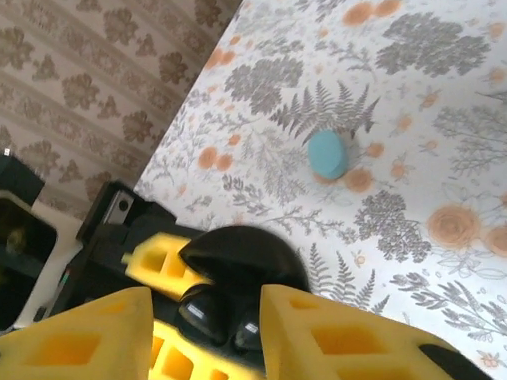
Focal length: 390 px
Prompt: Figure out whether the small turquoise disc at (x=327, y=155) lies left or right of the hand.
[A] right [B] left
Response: A

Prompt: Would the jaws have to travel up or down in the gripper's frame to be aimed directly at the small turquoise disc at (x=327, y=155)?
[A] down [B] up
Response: A

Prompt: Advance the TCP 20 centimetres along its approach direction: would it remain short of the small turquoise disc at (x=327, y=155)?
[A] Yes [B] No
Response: A

